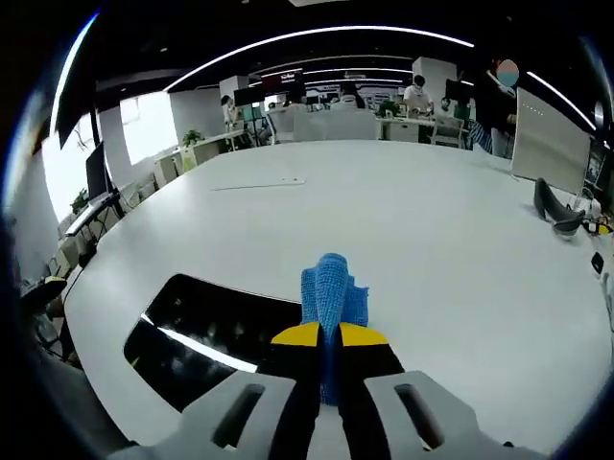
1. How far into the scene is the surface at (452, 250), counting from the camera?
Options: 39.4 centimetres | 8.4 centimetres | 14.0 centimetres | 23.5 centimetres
23.5 centimetres
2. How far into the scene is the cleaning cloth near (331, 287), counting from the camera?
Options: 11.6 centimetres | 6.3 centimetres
11.6 centimetres
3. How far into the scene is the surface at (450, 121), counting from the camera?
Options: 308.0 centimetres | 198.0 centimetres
198.0 centimetres
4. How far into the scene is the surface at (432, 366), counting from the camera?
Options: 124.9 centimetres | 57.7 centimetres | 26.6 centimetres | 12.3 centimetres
12.3 centimetres
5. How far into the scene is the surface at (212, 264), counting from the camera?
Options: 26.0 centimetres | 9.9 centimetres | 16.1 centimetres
26.0 centimetres
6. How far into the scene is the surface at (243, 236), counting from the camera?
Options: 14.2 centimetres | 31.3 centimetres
31.3 centimetres
